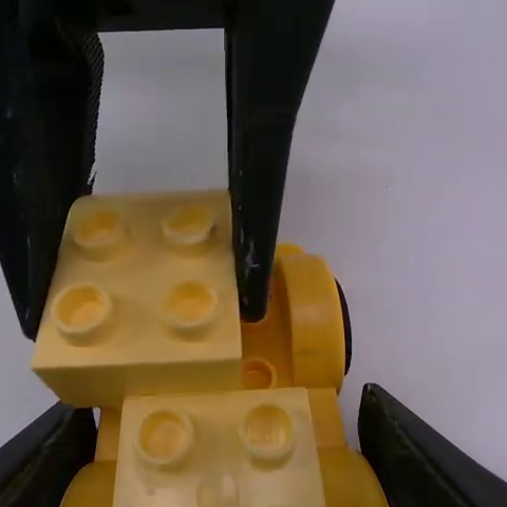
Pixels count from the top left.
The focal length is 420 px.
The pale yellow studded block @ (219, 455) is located 3.1 centimeters from the end effector's fingertips.
